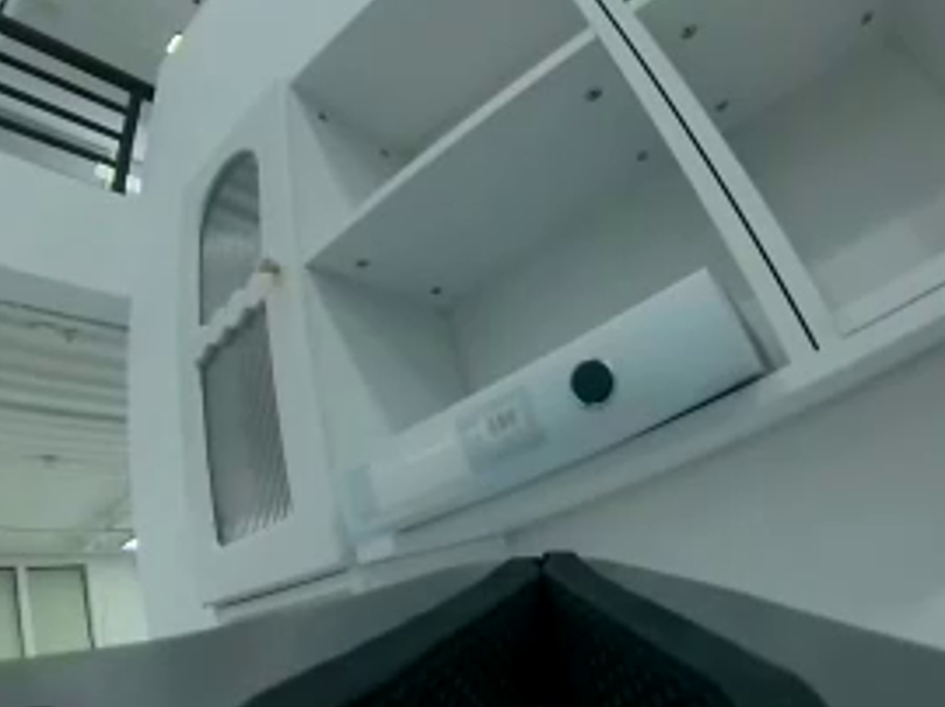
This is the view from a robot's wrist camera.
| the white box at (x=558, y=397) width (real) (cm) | 7 |
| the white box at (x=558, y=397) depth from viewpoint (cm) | 31 |
